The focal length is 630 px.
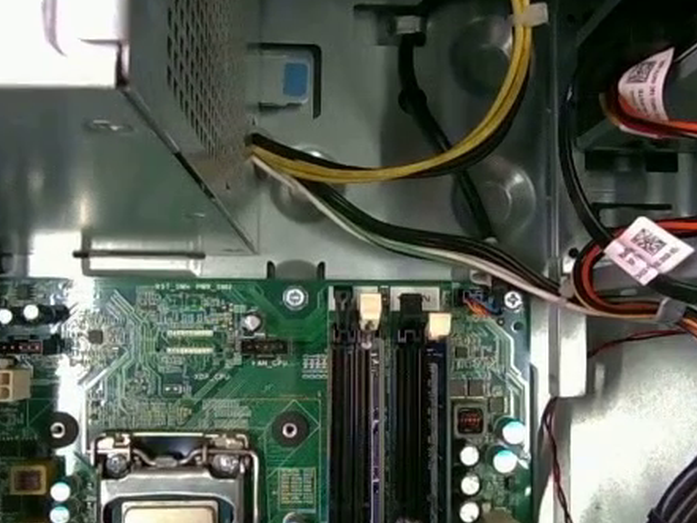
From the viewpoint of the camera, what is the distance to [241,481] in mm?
196

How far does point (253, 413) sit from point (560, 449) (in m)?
0.110

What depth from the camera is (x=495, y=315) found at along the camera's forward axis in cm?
21.0

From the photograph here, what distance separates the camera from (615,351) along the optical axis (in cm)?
22.8

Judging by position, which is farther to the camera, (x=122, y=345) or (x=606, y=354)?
(x=606, y=354)

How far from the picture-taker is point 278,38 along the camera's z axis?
0.751ft

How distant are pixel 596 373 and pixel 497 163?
0.278ft

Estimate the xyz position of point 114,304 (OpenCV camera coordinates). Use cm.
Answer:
(-7.7, 1.4, 20.5)

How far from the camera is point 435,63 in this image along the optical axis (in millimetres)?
232

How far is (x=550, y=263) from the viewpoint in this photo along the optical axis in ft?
0.728

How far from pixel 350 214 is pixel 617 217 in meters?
0.095

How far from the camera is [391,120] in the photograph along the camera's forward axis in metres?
0.228

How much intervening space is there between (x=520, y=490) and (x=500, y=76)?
0.476 feet

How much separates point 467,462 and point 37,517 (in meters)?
0.139

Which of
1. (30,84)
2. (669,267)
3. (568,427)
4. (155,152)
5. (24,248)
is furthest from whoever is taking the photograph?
(568,427)

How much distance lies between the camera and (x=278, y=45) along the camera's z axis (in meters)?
0.229

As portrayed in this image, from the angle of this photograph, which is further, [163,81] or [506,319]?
[506,319]

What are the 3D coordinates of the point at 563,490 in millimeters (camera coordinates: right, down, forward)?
(77, 82, 218)

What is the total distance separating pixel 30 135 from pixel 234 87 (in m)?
0.084

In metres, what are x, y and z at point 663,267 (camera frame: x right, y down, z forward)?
(0.071, 0.002, 0.141)

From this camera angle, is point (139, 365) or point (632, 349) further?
point (632, 349)

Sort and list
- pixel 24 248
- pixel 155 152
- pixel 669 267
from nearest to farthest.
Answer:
pixel 155 152
pixel 669 267
pixel 24 248

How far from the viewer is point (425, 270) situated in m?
0.217
